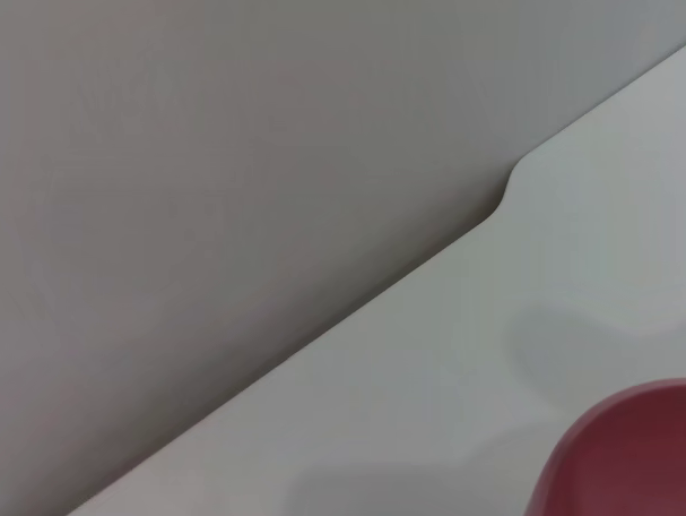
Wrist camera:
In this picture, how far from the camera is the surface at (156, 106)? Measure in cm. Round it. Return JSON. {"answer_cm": 28}
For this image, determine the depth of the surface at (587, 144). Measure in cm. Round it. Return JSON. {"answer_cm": 48}
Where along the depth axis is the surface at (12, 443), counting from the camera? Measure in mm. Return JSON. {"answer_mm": 340}
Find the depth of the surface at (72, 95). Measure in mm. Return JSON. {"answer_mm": 258}
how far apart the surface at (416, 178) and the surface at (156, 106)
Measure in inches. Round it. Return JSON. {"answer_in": 7}
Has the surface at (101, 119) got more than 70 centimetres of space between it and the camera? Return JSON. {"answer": false}
